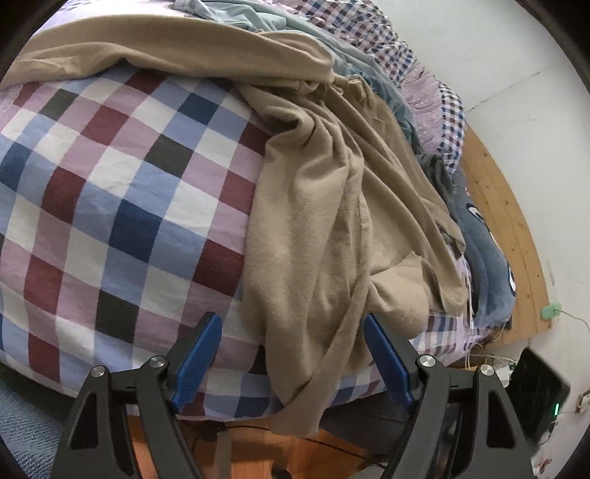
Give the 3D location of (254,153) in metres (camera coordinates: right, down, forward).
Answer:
(-0.025, -0.072, 0.147)

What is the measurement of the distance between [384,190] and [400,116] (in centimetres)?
33.3

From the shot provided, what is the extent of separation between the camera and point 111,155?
8.5 centimetres

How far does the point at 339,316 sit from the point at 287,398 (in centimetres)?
6.9

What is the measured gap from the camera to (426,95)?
67.6 cm

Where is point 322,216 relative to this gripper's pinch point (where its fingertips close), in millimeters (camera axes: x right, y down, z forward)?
(20, -59, 6)

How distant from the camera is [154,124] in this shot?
0.10 meters

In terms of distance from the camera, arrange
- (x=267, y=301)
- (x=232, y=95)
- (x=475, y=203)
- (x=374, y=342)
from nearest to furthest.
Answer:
1. (x=374, y=342)
2. (x=267, y=301)
3. (x=232, y=95)
4. (x=475, y=203)

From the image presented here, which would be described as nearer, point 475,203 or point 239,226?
point 239,226

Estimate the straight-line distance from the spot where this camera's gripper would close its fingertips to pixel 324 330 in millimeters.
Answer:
27

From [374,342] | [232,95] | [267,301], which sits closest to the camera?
[374,342]

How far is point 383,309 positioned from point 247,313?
96 millimetres

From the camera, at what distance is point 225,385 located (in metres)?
0.13

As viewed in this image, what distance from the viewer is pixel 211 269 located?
0.12m

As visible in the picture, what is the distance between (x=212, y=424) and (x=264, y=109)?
0.59 m

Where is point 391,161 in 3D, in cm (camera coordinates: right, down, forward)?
(11.8, -11.0, 22.9)

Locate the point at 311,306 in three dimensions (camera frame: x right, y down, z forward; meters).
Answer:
(0.013, 0.031, 0.134)

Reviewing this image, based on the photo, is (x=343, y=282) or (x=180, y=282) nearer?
(x=180, y=282)

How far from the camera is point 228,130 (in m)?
0.14

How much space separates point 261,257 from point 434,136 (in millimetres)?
953

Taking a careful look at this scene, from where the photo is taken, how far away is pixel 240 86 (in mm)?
141

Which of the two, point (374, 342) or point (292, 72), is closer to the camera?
point (374, 342)

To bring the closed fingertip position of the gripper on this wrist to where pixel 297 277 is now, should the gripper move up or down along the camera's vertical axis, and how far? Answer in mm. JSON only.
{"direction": "up", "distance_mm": 23}

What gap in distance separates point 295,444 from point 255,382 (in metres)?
0.65

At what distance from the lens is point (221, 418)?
0.424 feet

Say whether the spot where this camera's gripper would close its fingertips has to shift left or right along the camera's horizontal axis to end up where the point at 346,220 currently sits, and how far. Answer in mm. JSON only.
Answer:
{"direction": "right", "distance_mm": 38}

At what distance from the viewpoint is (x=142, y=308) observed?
99 mm
